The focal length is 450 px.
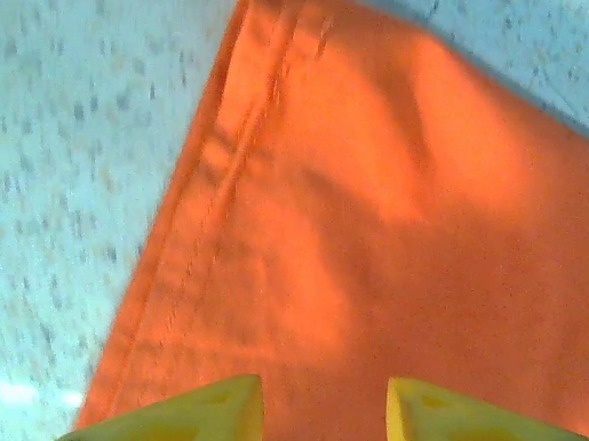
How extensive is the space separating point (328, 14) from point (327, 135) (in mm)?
39

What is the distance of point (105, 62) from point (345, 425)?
15.7cm

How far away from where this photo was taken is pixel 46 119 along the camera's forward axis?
132mm

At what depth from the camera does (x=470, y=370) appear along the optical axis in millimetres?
191

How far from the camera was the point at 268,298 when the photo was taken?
0.160 m

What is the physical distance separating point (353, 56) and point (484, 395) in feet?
0.516

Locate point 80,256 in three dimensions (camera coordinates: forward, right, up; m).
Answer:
(0.141, -0.066, -0.011)

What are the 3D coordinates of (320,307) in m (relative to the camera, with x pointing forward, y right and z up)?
(0.166, 0.010, -0.033)

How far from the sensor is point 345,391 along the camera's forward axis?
17.5 cm

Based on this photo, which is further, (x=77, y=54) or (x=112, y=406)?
(x=112, y=406)

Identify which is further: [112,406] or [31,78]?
[112,406]

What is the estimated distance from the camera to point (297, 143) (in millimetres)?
152

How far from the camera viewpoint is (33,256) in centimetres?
13.7

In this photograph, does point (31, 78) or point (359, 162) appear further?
point (359, 162)

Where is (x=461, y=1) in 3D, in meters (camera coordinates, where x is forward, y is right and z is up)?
(0.159, 0.060, 0.079)

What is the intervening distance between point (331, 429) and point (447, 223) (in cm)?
9.6

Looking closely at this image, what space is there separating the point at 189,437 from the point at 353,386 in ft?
0.386

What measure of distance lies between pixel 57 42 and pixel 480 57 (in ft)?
0.464

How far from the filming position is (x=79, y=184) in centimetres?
13.7

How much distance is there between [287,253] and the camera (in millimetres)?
159

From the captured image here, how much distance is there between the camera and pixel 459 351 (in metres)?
0.187
